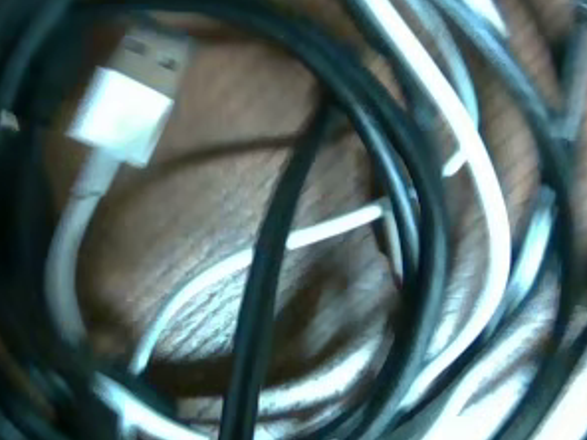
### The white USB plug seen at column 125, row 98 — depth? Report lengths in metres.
0.113 m

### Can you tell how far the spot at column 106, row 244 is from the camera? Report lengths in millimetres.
140 mm

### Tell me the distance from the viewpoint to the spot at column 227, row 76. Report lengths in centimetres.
14.1 cm

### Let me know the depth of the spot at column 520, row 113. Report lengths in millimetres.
155 mm

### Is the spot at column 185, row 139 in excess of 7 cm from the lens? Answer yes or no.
yes

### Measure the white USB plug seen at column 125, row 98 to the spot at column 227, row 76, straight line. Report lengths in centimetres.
3.3 cm

